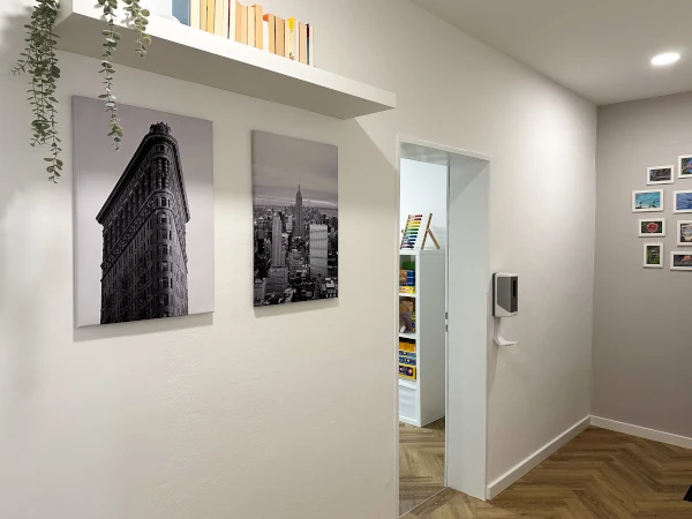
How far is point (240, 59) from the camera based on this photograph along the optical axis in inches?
57.6

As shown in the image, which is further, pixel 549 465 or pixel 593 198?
pixel 593 198

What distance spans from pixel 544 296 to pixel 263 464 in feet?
8.28

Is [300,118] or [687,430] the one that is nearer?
[300,118]

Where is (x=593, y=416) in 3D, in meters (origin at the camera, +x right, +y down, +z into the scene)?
(2.16, 1.38, 4.52)

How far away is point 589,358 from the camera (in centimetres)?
446

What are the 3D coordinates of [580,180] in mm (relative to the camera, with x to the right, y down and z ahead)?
(1896, -638, 4168)

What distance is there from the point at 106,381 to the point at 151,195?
1.85 feet

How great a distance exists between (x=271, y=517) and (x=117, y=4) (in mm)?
1769

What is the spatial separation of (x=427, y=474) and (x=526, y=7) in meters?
2.87

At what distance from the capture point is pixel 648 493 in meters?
3.29

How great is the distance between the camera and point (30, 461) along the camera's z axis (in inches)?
54.2

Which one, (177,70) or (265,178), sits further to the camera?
(265,178)

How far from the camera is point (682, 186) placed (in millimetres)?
4020

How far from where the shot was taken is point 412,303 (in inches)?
173

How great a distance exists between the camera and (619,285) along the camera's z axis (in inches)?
171

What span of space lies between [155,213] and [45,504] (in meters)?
0.86

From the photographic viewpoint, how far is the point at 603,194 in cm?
442

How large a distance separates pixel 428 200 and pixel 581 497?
2605 millimetres

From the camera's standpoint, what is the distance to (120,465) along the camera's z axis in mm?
1545

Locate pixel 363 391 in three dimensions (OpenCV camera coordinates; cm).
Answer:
(8, 60, 235)

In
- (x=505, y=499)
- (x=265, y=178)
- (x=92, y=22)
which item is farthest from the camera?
(x=505, y=499)

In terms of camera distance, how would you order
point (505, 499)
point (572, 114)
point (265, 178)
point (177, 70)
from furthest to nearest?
point (572, 114), point (505, 499), point (265, 178), point (177, 70)
